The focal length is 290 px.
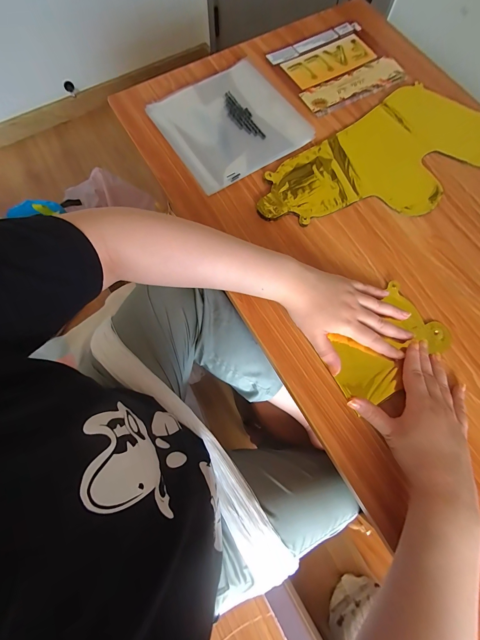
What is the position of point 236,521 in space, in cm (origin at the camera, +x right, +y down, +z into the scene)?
(-0.6, 32.8, 46.8)

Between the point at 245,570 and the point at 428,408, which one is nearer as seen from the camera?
the point at 428,408

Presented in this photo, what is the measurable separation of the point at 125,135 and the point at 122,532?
62.22 inches

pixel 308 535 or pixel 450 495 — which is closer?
pixel 450 495

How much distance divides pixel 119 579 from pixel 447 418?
332 mm

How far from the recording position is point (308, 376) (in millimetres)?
358

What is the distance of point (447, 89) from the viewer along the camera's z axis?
498mm

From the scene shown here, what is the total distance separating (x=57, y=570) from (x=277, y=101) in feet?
2.03

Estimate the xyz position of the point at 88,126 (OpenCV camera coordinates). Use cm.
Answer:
(-74.7, -95.0, 141.0)

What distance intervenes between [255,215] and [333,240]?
12.1 cm

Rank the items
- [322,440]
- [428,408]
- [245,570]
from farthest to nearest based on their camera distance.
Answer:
[245,570]
[322,440]
[428,408]

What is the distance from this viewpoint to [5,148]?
1.38 meters

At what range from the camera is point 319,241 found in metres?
0.42

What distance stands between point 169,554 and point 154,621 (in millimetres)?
42

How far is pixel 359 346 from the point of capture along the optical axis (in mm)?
378

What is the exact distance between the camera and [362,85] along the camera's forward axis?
497 mm

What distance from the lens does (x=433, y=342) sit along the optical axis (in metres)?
0.37

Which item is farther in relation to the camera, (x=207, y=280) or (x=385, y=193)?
(x=385, y=193)

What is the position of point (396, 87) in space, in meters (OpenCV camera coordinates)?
(0.271, -0.403, 0.496)

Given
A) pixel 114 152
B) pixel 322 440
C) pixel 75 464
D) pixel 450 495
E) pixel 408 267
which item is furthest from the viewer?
pixel 114 152

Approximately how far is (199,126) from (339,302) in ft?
1.24

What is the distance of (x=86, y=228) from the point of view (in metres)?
0.30

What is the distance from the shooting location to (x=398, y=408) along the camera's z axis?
342 mm
